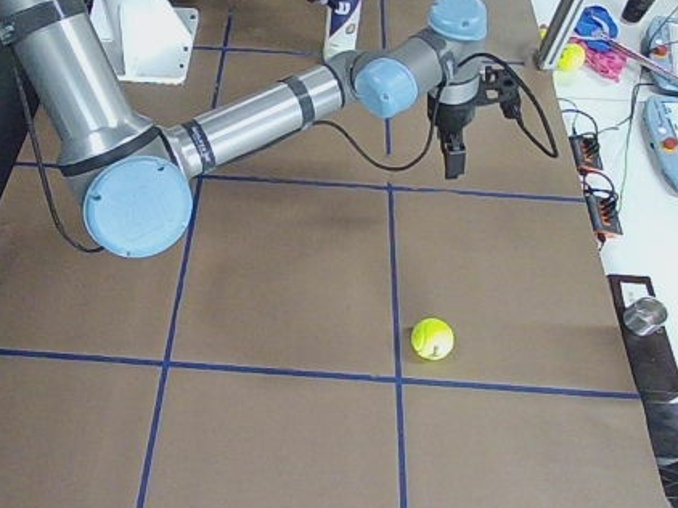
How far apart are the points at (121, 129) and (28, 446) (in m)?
0.607
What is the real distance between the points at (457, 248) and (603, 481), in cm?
44.2
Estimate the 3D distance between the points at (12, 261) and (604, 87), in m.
1.483
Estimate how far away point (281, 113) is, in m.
0.846
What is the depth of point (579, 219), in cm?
118.7
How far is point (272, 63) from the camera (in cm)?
145.2
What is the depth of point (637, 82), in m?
1.555
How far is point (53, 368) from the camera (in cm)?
101.4
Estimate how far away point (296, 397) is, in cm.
98.7
